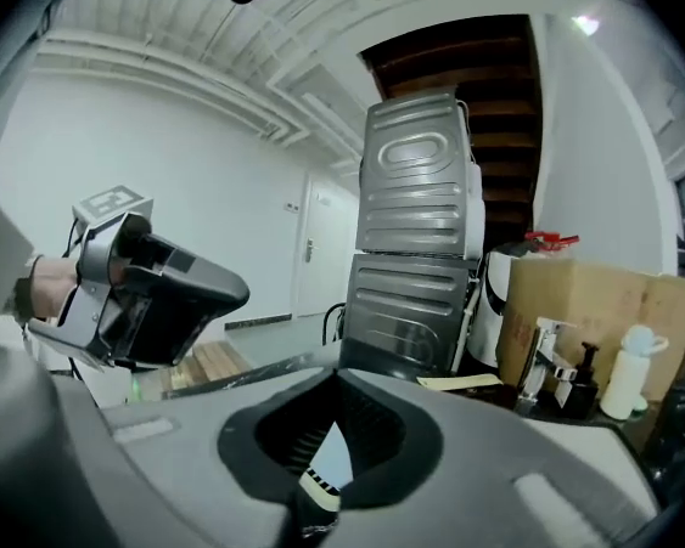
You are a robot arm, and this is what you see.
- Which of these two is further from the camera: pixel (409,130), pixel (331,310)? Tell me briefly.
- Of pixel (409,130) and pixel (331,310), the one with the larger depth is pixel (331,310).
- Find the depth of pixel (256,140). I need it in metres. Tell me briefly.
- Pixel (256,140) appears at a camera distance of 1.78 m.
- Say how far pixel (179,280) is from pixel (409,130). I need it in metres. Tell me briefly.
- distance from pixel (179,280) to pixel (409,130) is roughly 1.02 m
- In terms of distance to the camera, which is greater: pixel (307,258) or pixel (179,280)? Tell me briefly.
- Of pixel (307,258) and pixel (179,280), the one with the larger depth is pixel (307,258).
